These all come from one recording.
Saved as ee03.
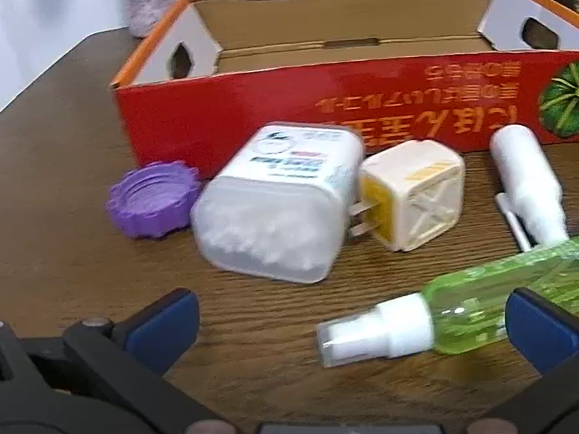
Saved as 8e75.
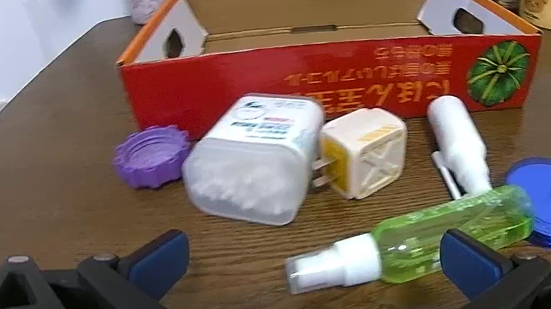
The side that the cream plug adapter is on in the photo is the right.
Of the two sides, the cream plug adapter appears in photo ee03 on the right.
